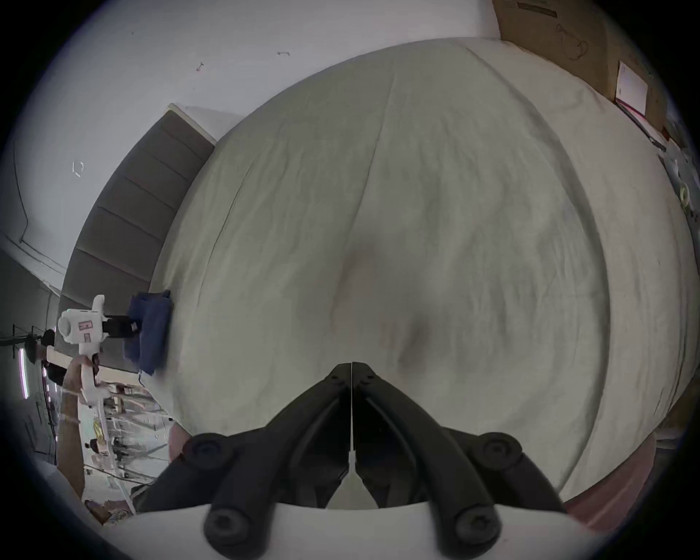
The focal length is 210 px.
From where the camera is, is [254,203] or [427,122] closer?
[427,122]

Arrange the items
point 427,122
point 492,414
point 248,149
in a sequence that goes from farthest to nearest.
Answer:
point 248,149 > point 427,122 > point 492,414

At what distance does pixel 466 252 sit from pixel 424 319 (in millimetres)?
60

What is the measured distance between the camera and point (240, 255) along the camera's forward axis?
0.258 metres

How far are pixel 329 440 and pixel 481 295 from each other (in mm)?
127

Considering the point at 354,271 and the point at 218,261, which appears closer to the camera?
the point at 354,271

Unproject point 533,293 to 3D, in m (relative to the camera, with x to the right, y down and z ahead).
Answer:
(0.128, 0.009, 0.108)

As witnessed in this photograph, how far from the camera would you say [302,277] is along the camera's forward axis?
196mm

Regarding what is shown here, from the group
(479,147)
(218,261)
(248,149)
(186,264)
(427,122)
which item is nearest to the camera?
(479,147)

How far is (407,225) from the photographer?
16.8 centimetres

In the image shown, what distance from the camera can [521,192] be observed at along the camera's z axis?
0.130 metres

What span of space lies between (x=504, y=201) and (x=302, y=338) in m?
0.211

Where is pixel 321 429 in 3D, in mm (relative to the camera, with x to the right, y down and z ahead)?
(-10, 53, 61)

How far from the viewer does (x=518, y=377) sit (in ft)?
0.316

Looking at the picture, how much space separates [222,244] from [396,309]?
0.959ft

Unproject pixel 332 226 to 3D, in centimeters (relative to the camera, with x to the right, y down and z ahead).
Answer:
(-1.7, -5.4, 20.1)

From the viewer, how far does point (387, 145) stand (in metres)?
0.212

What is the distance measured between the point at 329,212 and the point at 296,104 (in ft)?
1.590

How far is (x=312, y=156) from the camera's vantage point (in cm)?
26.7

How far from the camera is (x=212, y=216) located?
1.183 feet

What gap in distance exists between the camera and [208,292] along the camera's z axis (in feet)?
0.880

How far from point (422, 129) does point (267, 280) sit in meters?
0.257

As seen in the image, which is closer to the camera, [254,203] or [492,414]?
[492,414]
